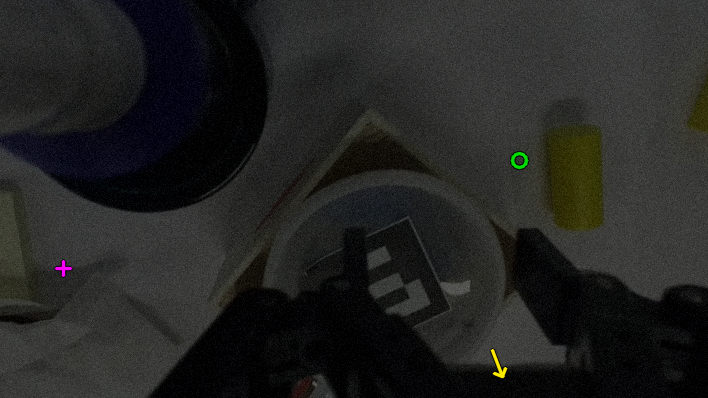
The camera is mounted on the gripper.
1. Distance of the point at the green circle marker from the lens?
0.313 m
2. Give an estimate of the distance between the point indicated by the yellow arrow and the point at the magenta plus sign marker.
0.304 m
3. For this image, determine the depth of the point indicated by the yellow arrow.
0.094 m
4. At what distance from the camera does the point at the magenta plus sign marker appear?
0.311 m
